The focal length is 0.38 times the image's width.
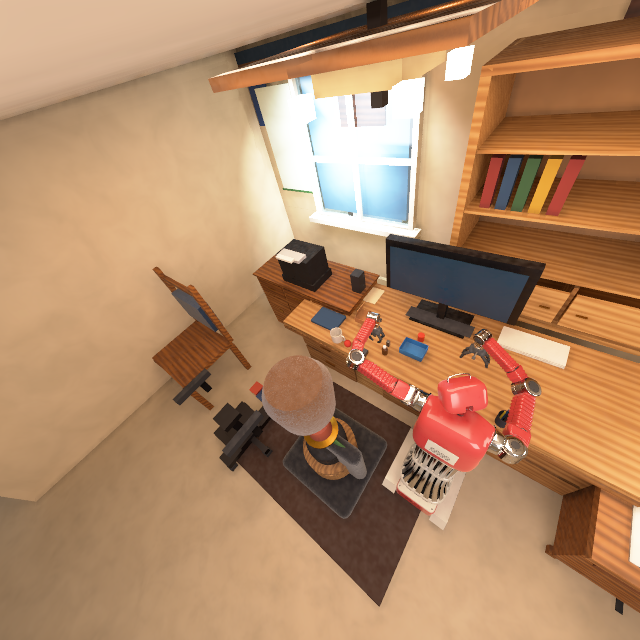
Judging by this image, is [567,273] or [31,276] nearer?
[567,273]

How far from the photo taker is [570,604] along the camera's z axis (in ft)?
5.214

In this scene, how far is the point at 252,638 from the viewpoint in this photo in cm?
176.3

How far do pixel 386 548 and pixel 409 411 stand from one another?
3.348 feet

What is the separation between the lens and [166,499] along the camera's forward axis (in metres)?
2.446

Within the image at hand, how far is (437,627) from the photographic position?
1.635m

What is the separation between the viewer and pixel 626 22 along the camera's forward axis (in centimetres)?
123.6

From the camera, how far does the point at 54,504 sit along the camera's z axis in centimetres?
263.0

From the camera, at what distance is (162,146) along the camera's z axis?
248.3 centimetres

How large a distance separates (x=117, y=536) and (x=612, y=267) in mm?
4342

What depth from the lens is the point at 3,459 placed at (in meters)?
2.367

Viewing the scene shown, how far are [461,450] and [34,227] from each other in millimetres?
3242

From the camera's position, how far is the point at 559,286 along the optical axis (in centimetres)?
214.5

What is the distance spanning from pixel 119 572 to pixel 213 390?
1615 mm

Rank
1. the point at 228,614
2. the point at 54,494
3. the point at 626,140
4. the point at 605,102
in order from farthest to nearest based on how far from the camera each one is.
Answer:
the point at 54,494
the point at 228,614
the point at 605,102
the point at 626,140

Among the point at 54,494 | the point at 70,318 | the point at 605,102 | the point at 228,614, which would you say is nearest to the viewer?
the point at 605,102

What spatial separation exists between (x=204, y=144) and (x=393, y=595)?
13.705 feet

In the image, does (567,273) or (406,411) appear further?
(406,411)

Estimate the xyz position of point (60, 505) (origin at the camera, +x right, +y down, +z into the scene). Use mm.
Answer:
(-2574, 1840, 2611)

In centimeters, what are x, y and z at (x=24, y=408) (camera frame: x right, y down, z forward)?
(-264.7, 79.3, 235.8)

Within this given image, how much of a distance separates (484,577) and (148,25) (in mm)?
2690

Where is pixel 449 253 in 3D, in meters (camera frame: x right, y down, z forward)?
(0.848, -0.435, 1.724)

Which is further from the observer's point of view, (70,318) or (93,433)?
(93,433)
